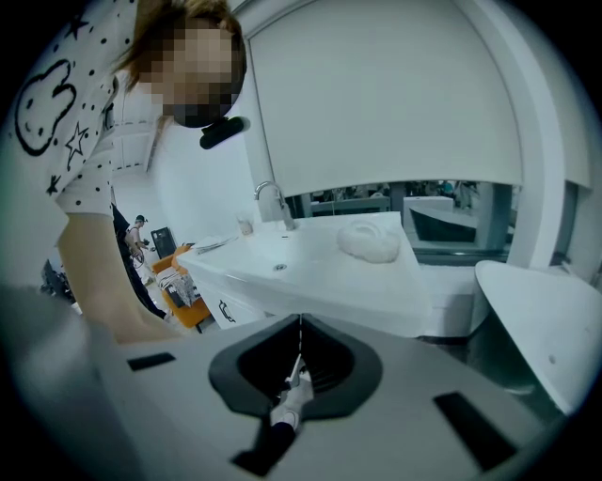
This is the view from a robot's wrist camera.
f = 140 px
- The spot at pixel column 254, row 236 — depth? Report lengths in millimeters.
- roughly 836 millimetres
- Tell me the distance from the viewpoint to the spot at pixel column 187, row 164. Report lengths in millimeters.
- roughly 1155 millimetres
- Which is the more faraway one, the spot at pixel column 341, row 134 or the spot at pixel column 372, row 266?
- the spot at pixel column 341, row 134
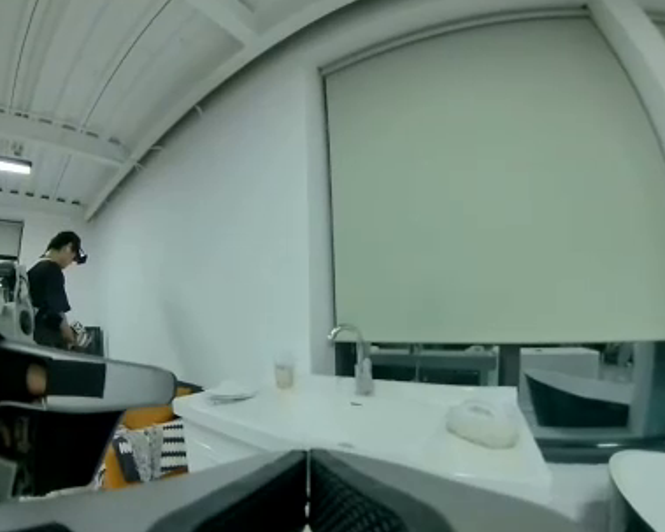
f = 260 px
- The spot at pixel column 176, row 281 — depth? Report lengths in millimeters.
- roughly 1655 millimetres
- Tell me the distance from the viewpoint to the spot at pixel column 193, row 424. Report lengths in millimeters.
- roughly 687 millimetres
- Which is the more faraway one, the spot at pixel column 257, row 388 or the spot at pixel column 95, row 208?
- the spot at pixel column 95, row 208
